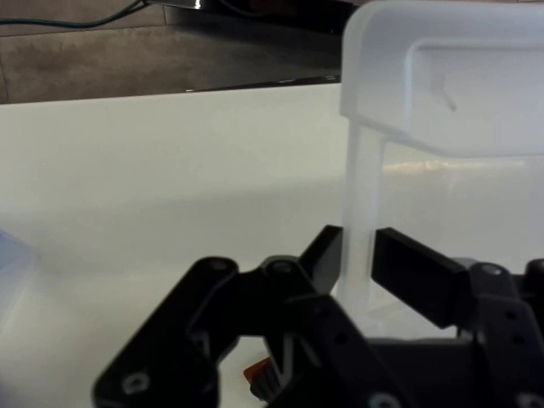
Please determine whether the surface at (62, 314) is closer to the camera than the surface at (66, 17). Yes
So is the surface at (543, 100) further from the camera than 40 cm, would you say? No
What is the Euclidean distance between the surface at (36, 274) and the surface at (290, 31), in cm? About 98.7 cm apart.
